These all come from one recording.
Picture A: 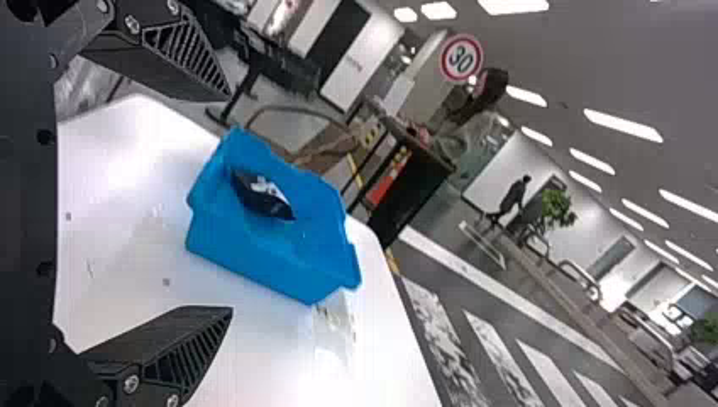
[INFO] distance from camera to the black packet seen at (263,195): 0.59 metres
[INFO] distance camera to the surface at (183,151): 0.63 metres
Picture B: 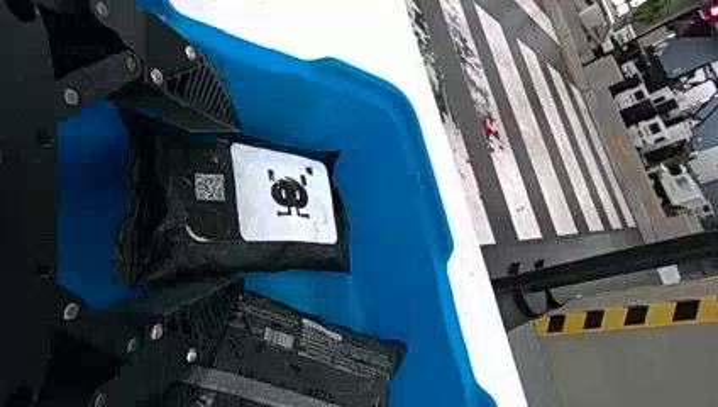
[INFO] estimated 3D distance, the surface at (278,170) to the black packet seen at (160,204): 0.06 metres
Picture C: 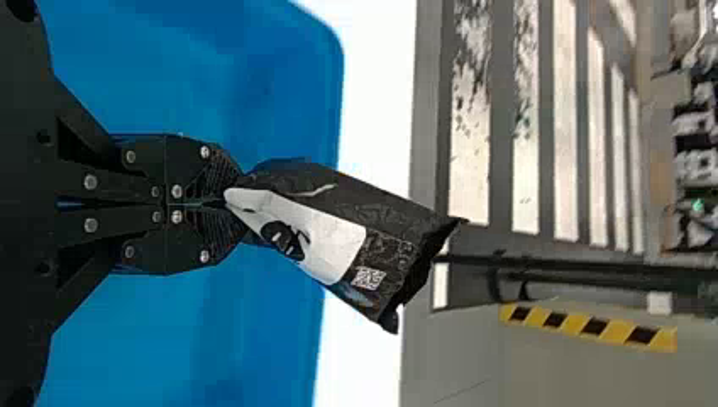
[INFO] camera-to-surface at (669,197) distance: 5.35 metres
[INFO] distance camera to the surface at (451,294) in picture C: 1.85 metres
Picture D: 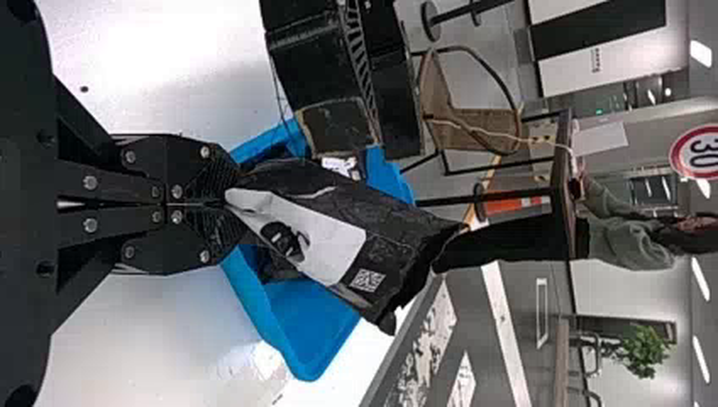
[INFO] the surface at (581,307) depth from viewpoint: 6.15 metres
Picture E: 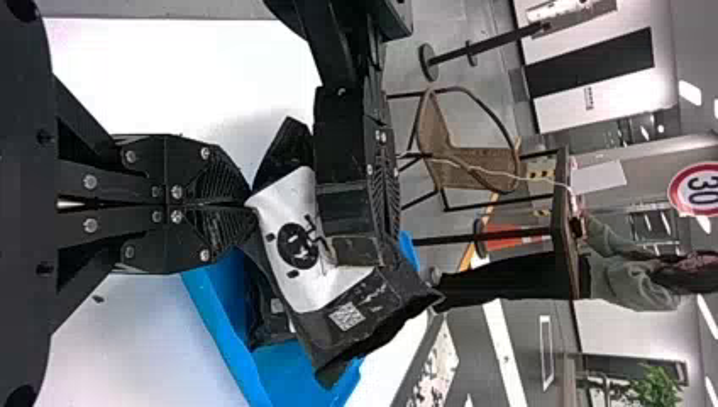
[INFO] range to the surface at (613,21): 5.01 metres
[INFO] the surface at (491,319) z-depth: 3.53 metres
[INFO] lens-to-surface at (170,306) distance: 0.32 metres
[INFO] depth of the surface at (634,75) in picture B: 5.74 metres
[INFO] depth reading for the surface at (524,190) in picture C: 2.50 metres
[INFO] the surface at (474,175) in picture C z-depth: 2.07 metres
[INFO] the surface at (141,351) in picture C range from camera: 0.25 metres
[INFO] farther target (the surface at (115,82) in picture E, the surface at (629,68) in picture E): The surface at (629,68) in picture E
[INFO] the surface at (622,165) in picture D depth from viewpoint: 4.44 metres
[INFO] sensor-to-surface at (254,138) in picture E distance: 0.43 metres
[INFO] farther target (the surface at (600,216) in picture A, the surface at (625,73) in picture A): The surface at (600,216) in picture A
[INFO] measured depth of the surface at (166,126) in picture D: 0.34 metres
